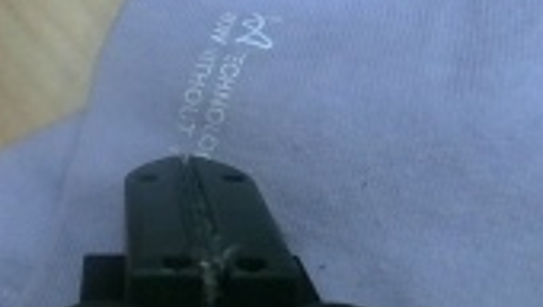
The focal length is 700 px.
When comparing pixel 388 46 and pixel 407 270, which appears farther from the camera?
pixel 388 46

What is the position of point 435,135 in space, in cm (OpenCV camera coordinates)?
(2.4, -0.2, 11.4)

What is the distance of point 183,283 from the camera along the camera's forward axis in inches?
2.95

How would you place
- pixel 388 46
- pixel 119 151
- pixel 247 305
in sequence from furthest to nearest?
1. pixel 388 46
2. pixel 119 151
3. pixel 247 305

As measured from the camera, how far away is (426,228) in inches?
4.02

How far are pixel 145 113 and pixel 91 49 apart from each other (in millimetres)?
33

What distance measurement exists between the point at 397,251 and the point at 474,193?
0.024 meters

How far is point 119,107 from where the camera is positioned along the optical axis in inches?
4.03

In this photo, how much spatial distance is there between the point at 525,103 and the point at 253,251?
0.055 metres

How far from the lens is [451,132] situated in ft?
0.373

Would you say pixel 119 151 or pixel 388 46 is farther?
pixel 388 46

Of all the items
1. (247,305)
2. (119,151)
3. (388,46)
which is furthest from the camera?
(388,46)

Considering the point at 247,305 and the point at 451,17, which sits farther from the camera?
the point at 451,17

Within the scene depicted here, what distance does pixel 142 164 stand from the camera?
9.7 cm

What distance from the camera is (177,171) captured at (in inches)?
3.78

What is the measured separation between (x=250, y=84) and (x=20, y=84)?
47 millimetres

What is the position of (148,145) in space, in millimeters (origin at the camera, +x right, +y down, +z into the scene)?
(-18, -1, 99)

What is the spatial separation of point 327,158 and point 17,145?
5.5cm

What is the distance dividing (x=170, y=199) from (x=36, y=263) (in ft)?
0.082

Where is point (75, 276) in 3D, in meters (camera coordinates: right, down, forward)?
(-0.026, 0.016, 0.088)

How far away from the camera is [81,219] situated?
0.092 m

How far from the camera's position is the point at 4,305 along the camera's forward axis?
0.100m

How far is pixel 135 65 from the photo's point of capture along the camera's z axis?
4.23 inches
